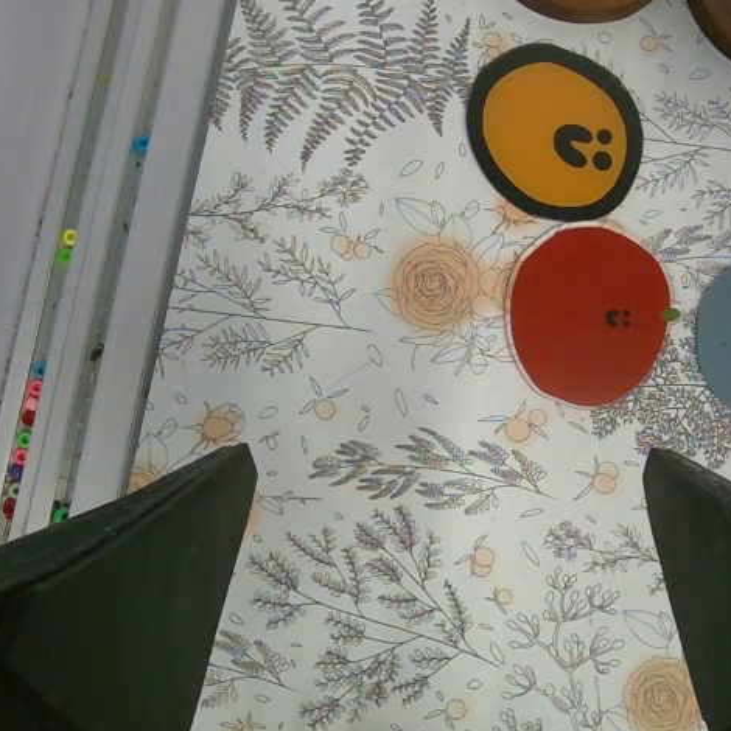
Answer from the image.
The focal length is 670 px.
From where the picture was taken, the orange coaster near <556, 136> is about 32 cm away.
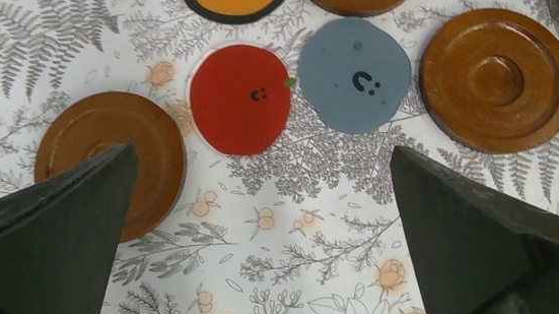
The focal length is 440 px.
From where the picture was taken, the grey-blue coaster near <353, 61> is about 33 cm away.
